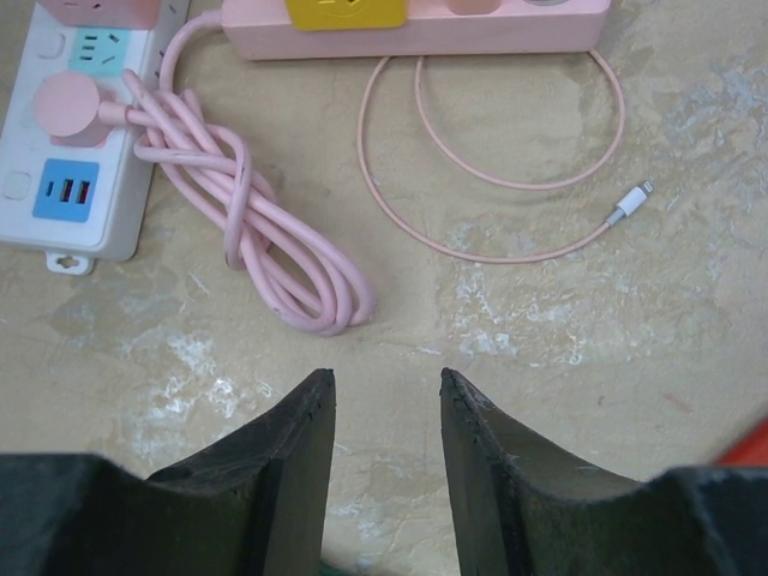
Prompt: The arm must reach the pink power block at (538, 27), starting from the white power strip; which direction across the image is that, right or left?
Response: Right.

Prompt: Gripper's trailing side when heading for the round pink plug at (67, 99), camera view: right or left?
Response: Right.

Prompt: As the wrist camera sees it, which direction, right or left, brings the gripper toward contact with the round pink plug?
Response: Left.

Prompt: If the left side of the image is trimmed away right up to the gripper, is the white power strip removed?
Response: Yes.

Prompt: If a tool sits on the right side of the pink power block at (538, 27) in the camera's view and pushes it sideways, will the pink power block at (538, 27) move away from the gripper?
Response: No.

